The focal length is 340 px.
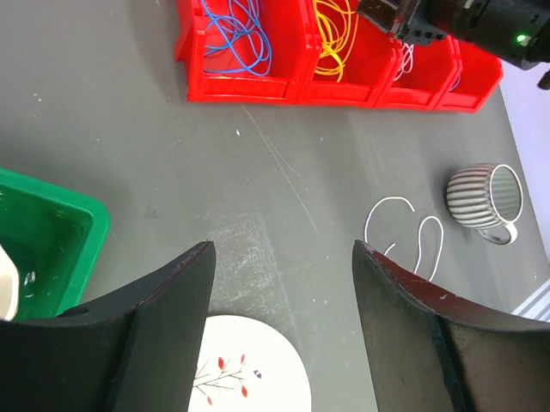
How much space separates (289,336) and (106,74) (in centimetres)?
32.6

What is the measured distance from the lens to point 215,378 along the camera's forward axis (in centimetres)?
32.3

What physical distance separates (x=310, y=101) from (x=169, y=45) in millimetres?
162

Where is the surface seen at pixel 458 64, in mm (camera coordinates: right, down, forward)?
(242, -192, 449)

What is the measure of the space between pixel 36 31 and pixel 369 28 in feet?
1.16

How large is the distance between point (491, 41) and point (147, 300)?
1.085 feet

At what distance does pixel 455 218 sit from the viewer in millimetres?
523

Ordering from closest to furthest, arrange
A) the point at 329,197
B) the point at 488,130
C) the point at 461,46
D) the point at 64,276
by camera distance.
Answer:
the point at 64,276, the point at 329,197, the point at 461,46, the point at 488,130

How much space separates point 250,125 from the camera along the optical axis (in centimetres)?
38.2

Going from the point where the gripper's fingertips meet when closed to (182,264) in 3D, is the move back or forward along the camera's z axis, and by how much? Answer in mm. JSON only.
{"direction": "back", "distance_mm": 36}

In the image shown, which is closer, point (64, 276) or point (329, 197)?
point (64, 276)

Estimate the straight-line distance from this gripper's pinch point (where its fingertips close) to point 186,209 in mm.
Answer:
209

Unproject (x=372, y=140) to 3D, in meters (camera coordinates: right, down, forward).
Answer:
(0.131, -0.093, 0.471)

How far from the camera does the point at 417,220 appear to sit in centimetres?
49.6

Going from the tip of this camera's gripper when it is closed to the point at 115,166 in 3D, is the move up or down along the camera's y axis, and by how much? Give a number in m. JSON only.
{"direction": "up", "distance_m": 0.056}

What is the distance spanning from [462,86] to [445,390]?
610 mm

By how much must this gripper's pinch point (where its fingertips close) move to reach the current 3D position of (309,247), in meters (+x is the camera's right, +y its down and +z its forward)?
(0.035, 0.030, 0.251)

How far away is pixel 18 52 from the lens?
28.3 cm

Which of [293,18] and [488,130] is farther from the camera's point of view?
[488,130]

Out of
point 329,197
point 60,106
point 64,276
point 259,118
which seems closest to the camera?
point 64,276

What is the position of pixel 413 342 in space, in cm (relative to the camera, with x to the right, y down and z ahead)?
(3.1, 3.2, 7.8)

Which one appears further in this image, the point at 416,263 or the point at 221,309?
the point at 416,263

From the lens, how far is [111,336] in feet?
0.20

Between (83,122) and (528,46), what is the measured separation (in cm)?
37.8

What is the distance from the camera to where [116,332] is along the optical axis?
0.06 meters

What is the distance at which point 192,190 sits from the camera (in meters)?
0.34

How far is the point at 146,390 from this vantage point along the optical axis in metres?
0.08
